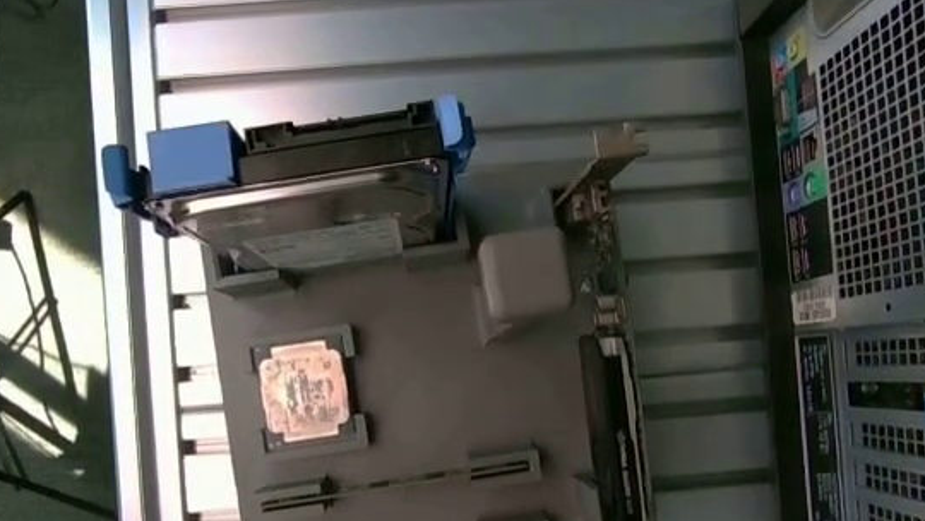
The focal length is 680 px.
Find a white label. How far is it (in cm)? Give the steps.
Pixel: (316, 244)
Edges: (258, 259), (402, 235)
Size in pixels = sqrt((402 - 258)^2 + (259 - 235)^2) = 146 px
Physical size: about 6.5 cm
Depth = focal length * physical size / size in pixels = 680 * 6.5 / 146 = 30.3 cm
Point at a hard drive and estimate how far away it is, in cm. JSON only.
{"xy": [309, 175], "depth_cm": 21.6}
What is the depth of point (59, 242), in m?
1.199
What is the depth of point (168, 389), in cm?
36.7
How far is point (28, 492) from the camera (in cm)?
119.1
